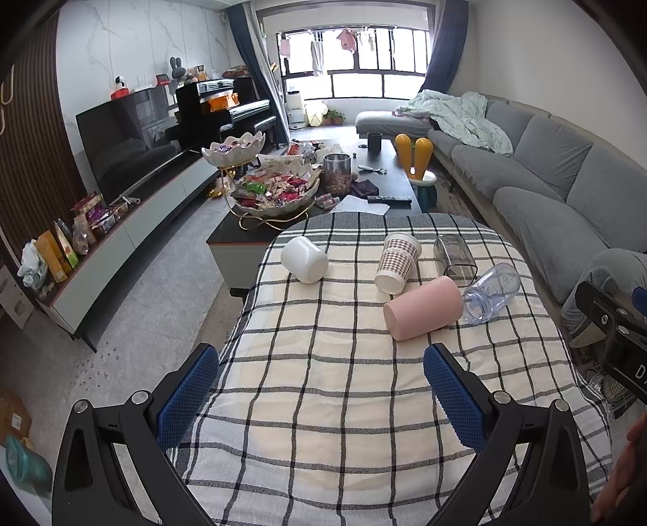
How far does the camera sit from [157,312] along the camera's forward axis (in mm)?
1095

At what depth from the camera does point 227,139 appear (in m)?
0.70

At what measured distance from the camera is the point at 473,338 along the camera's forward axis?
338 mm

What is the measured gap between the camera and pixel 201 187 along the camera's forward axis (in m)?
1.89

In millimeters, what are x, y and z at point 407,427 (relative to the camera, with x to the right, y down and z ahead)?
(111, 194, 258)

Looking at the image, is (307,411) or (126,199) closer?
(307,411)

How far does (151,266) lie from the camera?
1391mm

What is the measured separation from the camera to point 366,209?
799mm

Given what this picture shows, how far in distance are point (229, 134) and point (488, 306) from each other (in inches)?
108.26

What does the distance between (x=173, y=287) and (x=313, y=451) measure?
1.28m

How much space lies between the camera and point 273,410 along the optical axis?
0.29 meters

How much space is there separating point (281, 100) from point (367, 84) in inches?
75.79

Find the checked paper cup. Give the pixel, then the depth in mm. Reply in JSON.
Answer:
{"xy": [396, 261], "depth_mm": 399}

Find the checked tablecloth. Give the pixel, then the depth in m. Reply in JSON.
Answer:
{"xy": [344, 384], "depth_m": 0.315}

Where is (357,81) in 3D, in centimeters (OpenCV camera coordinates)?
(68.8, -360.2, 355.4)

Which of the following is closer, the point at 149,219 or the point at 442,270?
the point at 442,270

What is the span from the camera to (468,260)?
15.27 inches

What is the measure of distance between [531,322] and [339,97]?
492.3 centimetres

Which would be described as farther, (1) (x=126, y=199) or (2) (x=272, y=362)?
(1) (x=126, y=199)
